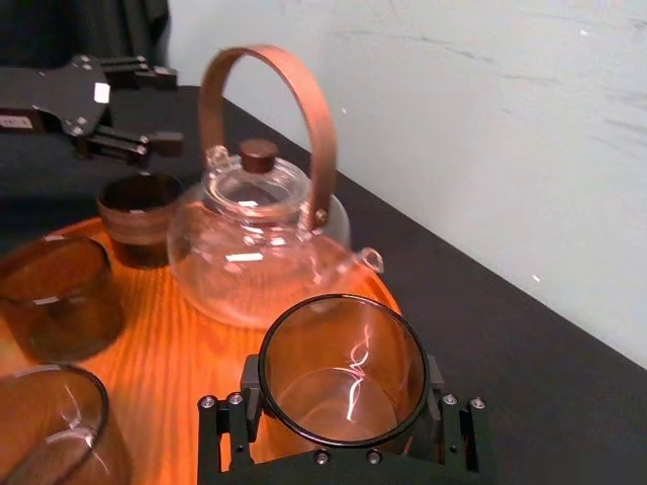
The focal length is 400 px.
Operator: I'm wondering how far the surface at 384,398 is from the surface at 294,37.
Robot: 51.5 centimetres
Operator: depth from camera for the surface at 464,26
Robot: 35.8 centimetres
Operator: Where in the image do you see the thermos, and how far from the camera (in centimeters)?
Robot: Thermos not visible
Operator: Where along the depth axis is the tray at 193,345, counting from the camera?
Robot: 28.8 centimetres
